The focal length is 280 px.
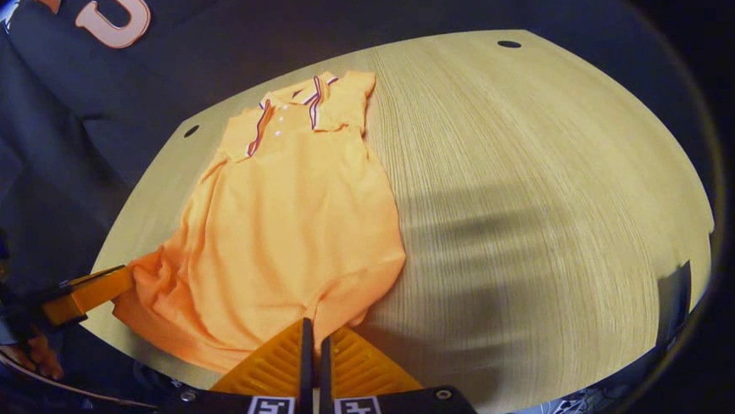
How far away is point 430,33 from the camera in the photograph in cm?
55.0

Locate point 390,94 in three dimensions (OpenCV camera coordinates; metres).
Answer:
(0.043, -0.198, 0.399)

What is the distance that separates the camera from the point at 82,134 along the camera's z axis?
0.486m

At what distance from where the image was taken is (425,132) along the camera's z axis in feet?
1.028

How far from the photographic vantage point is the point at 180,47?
1.585 feet

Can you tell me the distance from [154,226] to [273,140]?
25.5 cm

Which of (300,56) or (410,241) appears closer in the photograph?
(410,241)

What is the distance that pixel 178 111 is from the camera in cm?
66.8

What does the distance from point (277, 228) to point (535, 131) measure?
315mm

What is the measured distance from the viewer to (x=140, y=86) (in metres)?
0.528

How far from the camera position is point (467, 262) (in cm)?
20.0

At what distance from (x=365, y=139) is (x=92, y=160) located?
93.7cm

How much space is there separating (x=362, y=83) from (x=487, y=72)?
22.0cm

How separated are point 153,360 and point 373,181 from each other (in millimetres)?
319

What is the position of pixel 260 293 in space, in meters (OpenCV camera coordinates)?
(-0.090, 0.086, 0.214)

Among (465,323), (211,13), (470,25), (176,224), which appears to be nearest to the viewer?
(465,323)

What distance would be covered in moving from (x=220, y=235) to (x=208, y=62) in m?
0.610

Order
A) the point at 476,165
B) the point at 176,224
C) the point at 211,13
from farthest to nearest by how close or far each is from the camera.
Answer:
the point at 211,13
the point at 176,224
the point at 476,165

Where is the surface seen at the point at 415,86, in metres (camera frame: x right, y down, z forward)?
(0.085, -0.215, 0.397)

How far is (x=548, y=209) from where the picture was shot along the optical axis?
20.6cm

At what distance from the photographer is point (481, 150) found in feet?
0.887

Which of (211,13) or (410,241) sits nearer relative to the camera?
(410,241)

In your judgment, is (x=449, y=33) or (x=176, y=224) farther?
(x=449, y=33)
